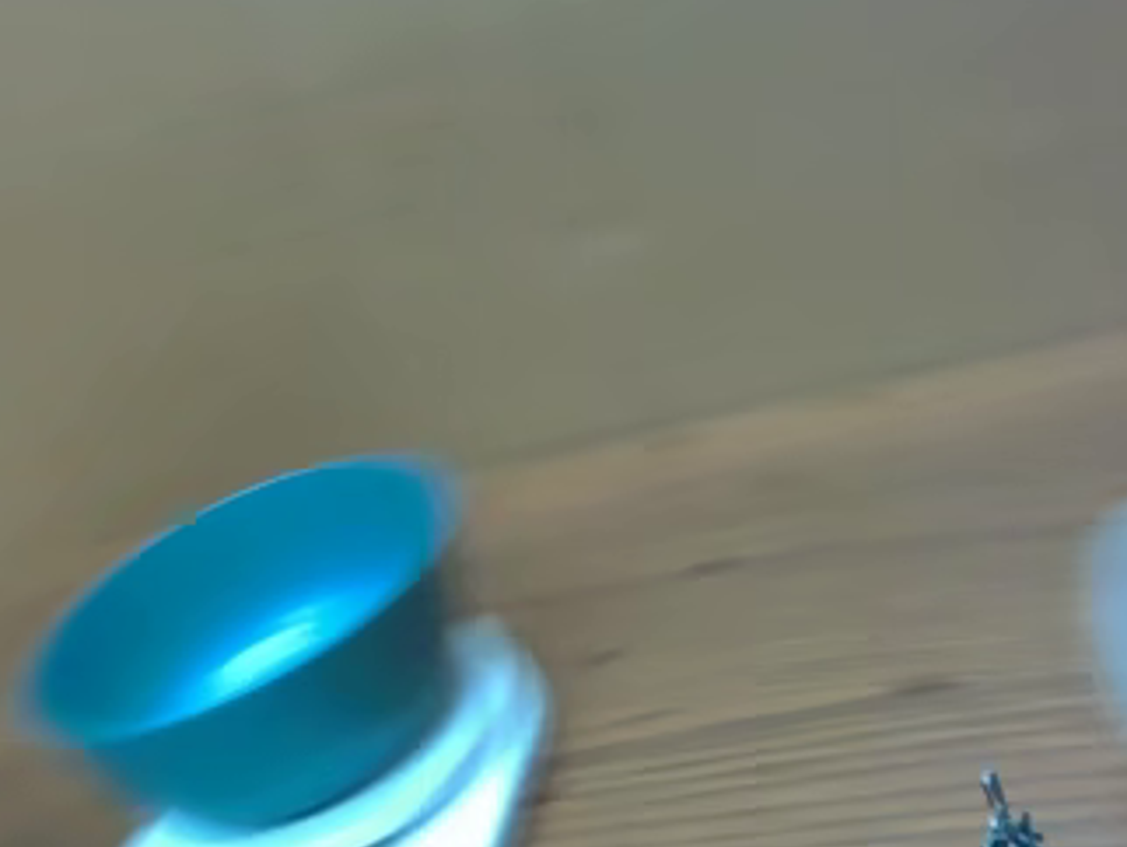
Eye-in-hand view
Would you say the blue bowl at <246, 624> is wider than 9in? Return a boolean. false
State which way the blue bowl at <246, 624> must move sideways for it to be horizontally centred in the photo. right
